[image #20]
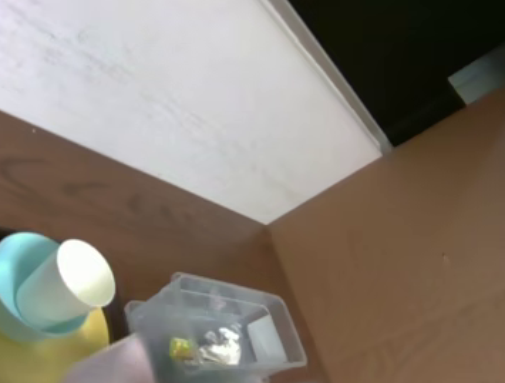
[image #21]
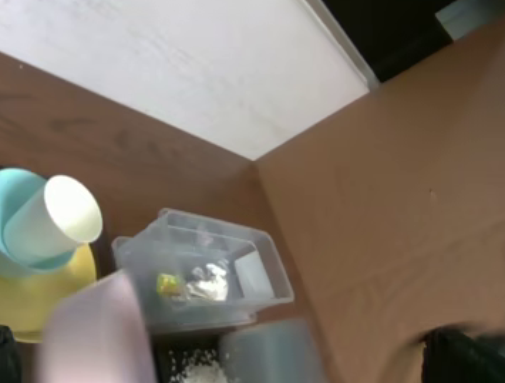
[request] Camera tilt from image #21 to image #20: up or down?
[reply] Up.
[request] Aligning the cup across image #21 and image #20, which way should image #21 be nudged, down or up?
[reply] Down.
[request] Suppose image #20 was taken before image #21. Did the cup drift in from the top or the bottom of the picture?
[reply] The bottom.
